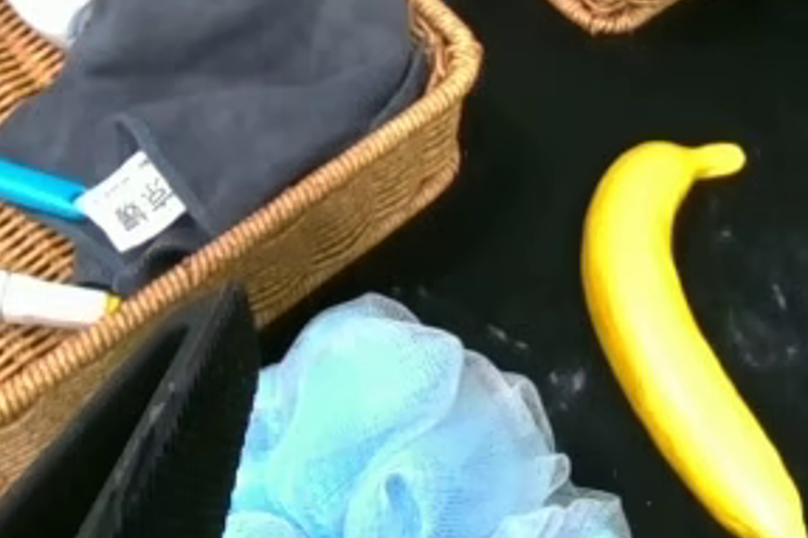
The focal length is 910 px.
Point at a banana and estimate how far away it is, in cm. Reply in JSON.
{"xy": [708, 432], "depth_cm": 33.2}
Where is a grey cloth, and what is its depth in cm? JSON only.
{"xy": [243, 63], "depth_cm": 33.9}
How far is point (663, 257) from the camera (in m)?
0.36
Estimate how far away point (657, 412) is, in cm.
33.9
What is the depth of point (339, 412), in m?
0.23
